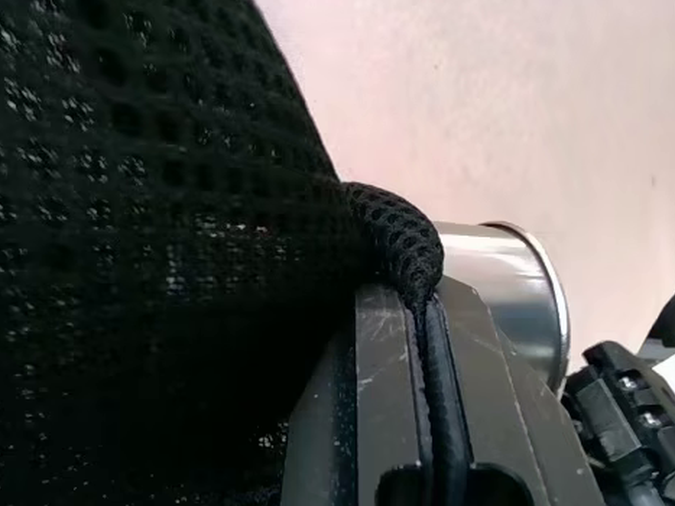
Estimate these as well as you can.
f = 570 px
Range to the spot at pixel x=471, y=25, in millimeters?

Approximately 269 mm.

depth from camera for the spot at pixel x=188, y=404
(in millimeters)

Approximately 73 mm.

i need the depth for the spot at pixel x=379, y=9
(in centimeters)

Approximately 22.1 cm.

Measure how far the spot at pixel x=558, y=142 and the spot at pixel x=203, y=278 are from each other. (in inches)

Approximately 12.2 in.

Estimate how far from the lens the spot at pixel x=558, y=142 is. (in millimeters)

Approximately 335 mm.

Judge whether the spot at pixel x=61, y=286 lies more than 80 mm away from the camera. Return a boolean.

False

